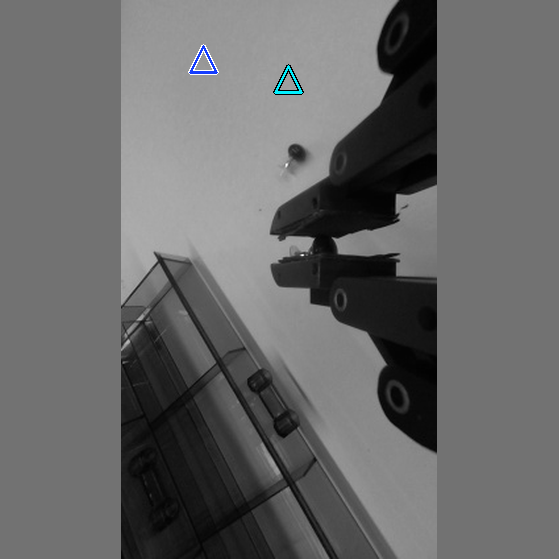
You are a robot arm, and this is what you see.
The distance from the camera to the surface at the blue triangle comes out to 22.1 cm.
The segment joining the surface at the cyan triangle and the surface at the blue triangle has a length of 8.6 cm.
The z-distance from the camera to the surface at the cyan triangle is 18.4 cm.
